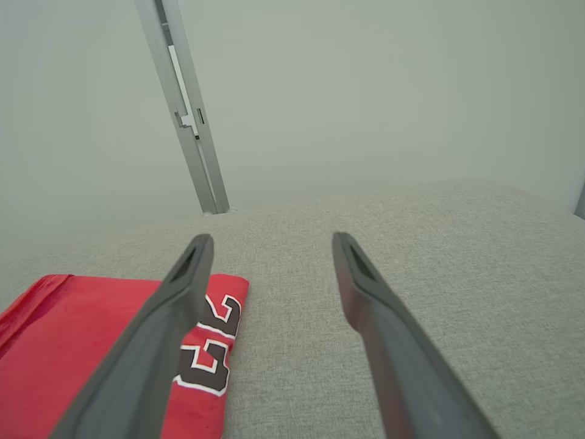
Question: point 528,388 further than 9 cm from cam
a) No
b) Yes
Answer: b

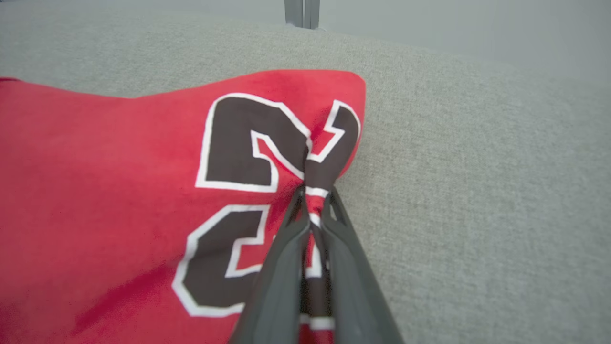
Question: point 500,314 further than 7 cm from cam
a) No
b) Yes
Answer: b

